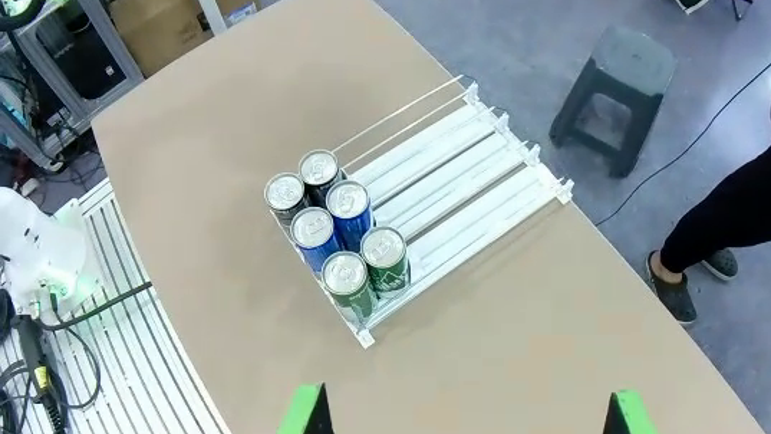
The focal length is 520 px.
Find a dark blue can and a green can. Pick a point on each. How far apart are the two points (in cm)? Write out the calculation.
Dark blue can: pixel (313, 236), depth ~ 58.3 cm
Green can: pixel (384, 250), depth ~ 58.1 cm
Difference in the image plane ~ 8.5 cm
Depth difference = 58.3 - 58.1 = 0.2 cm
Distance = sqrt(difference in the image plane**2 + depth difference**2) = sqrt(8.5**2 + 0.2**2) = 8.5 cm
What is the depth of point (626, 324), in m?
0.704
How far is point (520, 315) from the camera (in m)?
0.704
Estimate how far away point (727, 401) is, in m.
0.666
